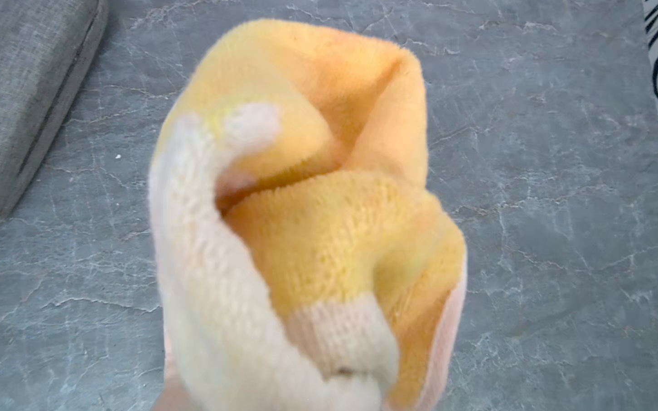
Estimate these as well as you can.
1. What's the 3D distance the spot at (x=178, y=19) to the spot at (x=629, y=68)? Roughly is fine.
~43 cm
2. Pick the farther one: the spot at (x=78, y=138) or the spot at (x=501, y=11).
the spot at (x=501, y=11)
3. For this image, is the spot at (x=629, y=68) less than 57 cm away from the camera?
yes
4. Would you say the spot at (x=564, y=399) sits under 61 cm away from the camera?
yes
